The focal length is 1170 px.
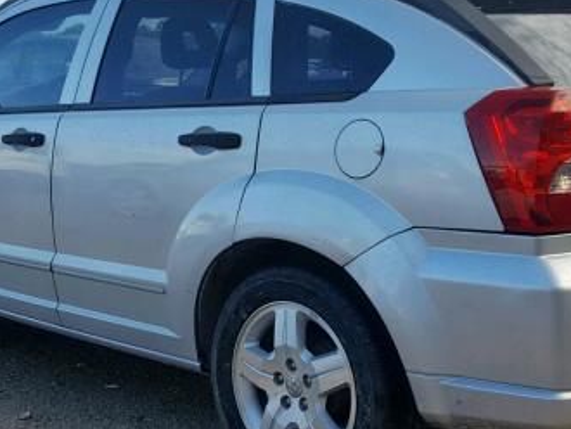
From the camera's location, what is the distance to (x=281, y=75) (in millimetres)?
3857

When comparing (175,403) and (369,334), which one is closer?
(369,334)

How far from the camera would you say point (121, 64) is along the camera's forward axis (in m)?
4.51

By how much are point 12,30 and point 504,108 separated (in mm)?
2756

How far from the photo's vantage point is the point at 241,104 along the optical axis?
155 inches

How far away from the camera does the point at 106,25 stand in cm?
461

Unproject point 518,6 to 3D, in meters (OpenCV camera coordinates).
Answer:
(0.72, -0.65, 3.62)

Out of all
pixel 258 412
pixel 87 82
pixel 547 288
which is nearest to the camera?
pixel 547 288

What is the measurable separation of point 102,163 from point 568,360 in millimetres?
2002

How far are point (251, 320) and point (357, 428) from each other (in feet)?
1.81

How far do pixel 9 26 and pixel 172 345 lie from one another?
1.83 metres

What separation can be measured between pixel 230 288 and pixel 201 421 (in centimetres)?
86

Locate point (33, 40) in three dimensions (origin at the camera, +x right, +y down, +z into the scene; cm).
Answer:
(-107, -74, 506)

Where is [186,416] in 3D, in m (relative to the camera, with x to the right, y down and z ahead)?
(-0.40, 0.82, 4.73)

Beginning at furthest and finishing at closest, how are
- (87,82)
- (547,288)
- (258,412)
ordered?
(87,82), (258,412), (547,288)

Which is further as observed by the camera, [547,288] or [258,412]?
[258,412]

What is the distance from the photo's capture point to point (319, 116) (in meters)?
3.63

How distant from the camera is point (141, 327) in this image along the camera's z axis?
171 inches

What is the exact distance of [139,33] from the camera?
449 centimetres

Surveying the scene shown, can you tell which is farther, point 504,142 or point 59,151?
point 59,151

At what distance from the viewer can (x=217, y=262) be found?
3928mm

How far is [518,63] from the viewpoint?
3289 millimetres

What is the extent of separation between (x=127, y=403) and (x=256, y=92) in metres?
1.66
